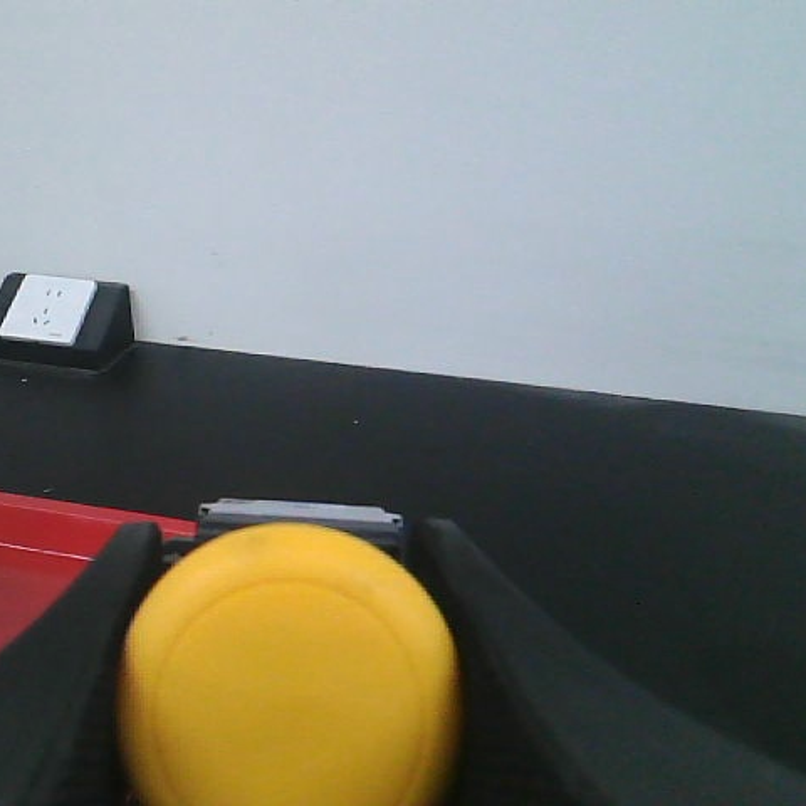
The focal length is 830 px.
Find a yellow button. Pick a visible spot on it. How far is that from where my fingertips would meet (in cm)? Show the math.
Where the fingertips would meet: pixel (284, 583), depth ≈ 12.0 cm
Yellow button: pixel (291, 672), depth ≈ 8.9 cm
Forward = object depth - fingertip depth = 8.9 - 12.0 = -3.1 cm
Right of the fingertips ≈ 0.1 cm
Down from the fingertips ≈ 0.2 cm
Total distance = √(forward² + right² + down²) = √((-3.1)² + 0.1² + 0.2²) = 3.1 cm
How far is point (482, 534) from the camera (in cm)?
62.7
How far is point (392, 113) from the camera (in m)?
0.780
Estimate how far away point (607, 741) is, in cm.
6.8
